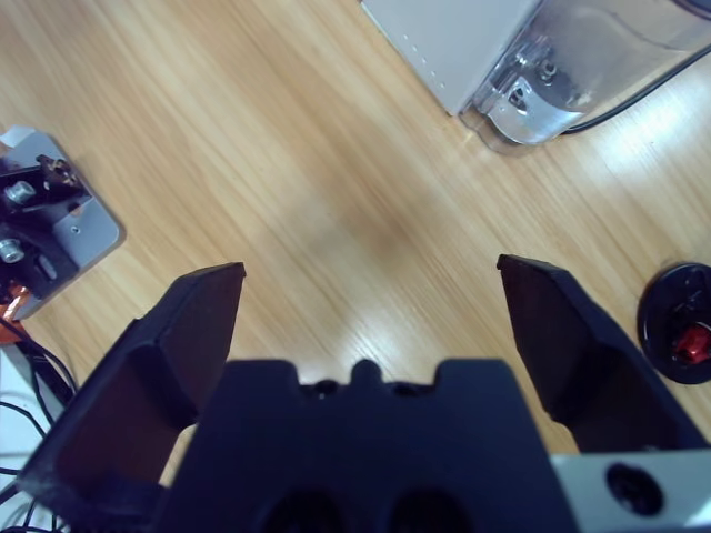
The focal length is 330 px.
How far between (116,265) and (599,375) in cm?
31.0

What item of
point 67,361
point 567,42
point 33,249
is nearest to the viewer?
point 567,42

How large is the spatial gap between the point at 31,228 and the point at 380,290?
0.256 meters

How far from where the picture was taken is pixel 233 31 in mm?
270

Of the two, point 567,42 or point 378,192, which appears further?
point 378,192

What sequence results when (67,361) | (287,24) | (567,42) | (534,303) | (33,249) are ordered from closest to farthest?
1. (534,303)
2. (567,42)
3. (33,249)
4. (67,361)
5. (287,24)

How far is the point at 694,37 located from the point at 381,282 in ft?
0.726

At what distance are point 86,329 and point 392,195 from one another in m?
0.265

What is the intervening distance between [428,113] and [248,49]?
0.159m

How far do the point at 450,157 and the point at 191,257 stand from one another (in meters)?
0.230

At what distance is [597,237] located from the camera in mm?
293

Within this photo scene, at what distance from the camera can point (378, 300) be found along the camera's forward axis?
27.5 centimetres

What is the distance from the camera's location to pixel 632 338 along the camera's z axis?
29.4cm

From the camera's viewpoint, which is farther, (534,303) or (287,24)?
(287,24)

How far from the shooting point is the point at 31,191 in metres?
0.223

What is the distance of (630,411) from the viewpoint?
0.216 feet

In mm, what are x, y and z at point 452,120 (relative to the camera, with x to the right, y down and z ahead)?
(76, -140, 285)

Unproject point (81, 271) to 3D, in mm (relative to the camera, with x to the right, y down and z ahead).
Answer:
(-217, -8, 250)

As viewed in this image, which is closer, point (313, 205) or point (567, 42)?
point (567, 42)

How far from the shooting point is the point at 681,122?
0.303 metres

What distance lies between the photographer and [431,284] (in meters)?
0.279

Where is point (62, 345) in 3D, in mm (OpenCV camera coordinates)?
(-234, 50, 252)

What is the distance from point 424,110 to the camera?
28.3 centimetres
